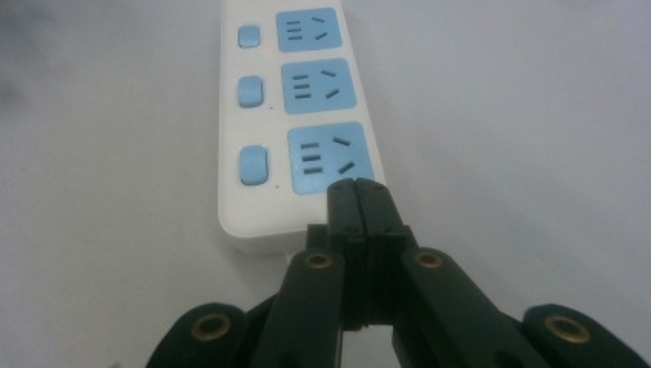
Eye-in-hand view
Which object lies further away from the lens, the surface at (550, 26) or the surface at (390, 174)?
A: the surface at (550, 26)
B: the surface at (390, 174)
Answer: A
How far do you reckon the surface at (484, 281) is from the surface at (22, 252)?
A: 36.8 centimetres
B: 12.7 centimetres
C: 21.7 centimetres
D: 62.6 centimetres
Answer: C
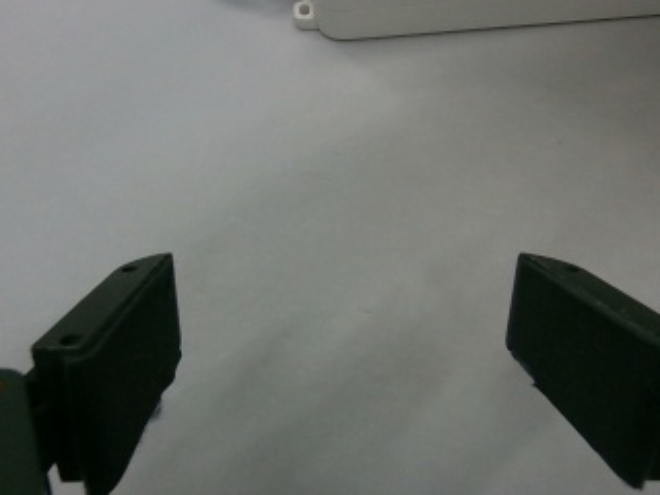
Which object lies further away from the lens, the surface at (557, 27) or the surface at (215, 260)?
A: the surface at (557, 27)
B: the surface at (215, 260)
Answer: A
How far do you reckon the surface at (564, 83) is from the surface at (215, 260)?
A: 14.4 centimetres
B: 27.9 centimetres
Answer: A
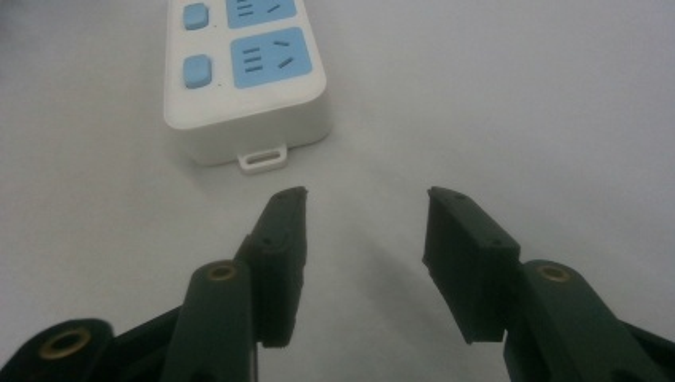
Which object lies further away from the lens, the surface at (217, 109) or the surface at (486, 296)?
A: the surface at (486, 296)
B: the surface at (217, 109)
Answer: B
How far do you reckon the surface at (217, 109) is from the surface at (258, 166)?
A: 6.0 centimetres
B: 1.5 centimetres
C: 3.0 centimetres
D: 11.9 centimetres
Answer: C
